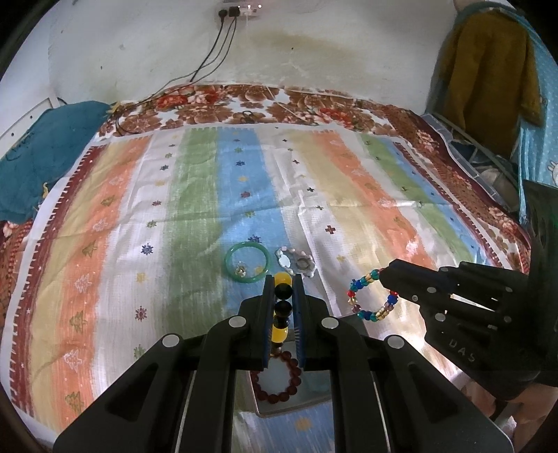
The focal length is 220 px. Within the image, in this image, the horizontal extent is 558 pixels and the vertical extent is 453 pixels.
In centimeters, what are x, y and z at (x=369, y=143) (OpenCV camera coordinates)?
(32.4, -32.1, 70.5)

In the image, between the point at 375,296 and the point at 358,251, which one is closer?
the point at 375,296

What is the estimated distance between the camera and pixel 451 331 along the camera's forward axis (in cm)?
7.6

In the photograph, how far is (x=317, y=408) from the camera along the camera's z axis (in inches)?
7.57

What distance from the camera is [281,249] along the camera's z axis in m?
0.349

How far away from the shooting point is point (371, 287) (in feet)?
1.055

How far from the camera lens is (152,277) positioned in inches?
10.83

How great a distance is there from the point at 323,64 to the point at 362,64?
0.214m

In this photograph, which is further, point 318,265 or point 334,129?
point 334,129

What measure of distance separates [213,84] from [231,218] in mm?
725

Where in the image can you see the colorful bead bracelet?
(371, 296)

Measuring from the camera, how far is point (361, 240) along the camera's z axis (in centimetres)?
38.9

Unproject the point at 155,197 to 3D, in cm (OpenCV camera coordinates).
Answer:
(-26.3, -6.8, 38.4)

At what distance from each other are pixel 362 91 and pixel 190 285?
113.4 cm

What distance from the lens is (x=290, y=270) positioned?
0.326 meters

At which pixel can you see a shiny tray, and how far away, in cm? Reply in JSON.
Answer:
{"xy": [296, 406], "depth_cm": 19.4}

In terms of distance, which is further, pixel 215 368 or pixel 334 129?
pixel 334 129

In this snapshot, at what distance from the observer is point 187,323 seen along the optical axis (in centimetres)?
24.3

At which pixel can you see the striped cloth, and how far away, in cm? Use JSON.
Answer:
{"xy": [139, 209], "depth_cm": 35.7}

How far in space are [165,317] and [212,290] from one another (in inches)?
3.14
